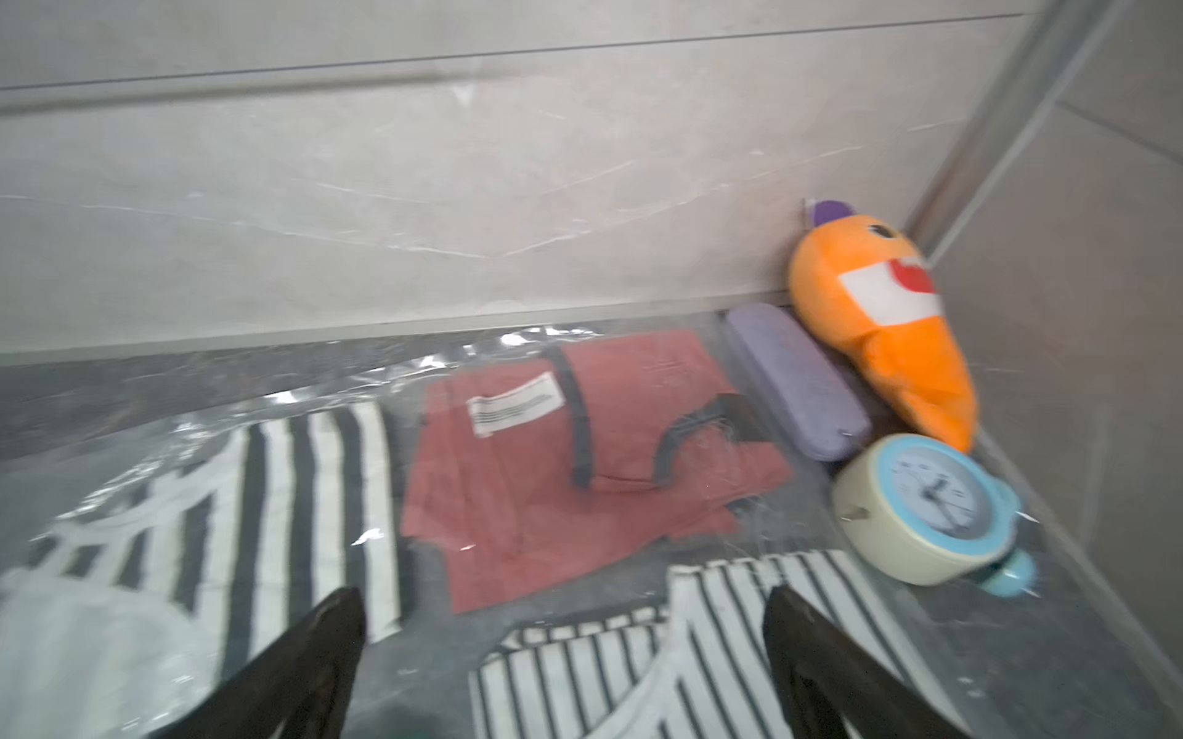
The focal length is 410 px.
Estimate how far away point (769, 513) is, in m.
0.315
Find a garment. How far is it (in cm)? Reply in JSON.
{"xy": [675, 678], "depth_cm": 25.6}
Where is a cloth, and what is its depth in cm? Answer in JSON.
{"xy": [536, 501], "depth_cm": 32.1}
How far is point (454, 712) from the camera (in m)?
0.248
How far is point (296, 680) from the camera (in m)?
0.071
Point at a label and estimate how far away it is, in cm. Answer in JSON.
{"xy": [519, 406], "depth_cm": 37.4}
